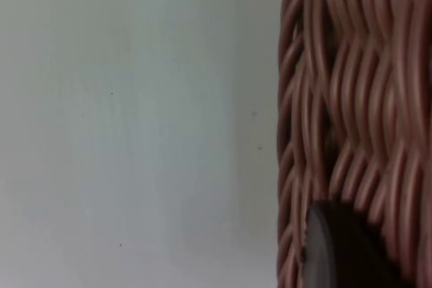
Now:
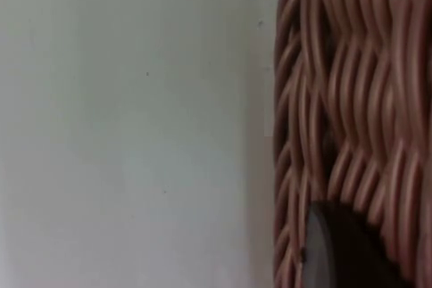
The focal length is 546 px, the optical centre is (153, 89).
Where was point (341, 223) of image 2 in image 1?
on the gripper
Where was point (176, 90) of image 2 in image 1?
out of view
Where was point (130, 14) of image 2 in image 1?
out of view
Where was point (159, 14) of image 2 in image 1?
out of view
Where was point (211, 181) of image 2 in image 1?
[157, 81]
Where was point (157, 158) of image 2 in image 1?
[105, 59]
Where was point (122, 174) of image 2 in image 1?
[72, 74]
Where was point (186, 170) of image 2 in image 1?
[134, 71]
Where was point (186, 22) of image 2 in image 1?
out of view
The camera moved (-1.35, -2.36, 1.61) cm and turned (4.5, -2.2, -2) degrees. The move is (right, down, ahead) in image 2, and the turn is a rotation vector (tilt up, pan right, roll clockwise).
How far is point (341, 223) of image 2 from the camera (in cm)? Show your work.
In image 1: it moves with the camera, so can't triangulate
Depth by eye ~ 12.8 cm
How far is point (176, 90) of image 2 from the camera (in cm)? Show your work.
In image 1: out of view, so can't triangulate
Depth by eye ~ 23.0 cm
